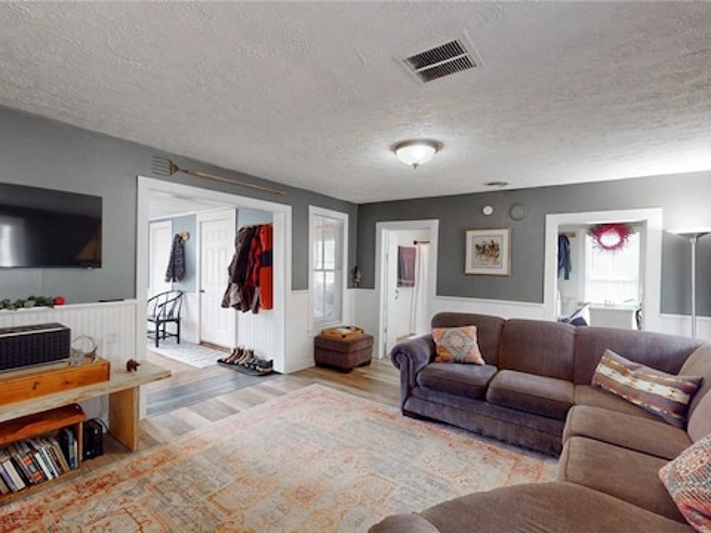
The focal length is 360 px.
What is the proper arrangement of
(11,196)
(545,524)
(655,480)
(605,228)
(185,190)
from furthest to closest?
1. (605,228)
2. (185,190)
3. (11,196)
4. (655,480)
5. (545,524)

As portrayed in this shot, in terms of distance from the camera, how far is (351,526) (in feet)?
6.17

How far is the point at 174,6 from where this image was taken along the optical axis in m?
1.32

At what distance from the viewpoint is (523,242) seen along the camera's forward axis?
461 centimetres

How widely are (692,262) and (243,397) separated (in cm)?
449

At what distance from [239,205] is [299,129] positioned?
1.58m

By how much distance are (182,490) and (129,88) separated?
2380mm

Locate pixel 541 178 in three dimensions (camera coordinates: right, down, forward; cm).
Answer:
(201, -97, 409)

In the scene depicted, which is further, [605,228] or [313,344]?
[605,228]

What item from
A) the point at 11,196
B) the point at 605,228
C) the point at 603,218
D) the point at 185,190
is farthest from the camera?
the point at 605,228

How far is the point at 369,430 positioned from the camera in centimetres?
297

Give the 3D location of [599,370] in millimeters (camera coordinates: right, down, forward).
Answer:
(1814, 786, 2846)

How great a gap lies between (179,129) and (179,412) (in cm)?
242

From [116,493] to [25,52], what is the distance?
240 cm

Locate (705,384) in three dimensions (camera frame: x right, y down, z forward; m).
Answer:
(2.06, 0.70, 2.30)

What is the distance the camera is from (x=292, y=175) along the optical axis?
3.94 m

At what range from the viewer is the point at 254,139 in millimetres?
2785

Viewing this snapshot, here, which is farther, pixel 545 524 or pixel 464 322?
pixel 464 322

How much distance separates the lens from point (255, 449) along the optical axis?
8.39 ft

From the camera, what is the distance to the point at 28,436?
197 cm

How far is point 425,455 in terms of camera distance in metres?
2.63

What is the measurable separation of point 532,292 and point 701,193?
1774mm

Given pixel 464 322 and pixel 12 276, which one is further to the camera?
pixel 464 322
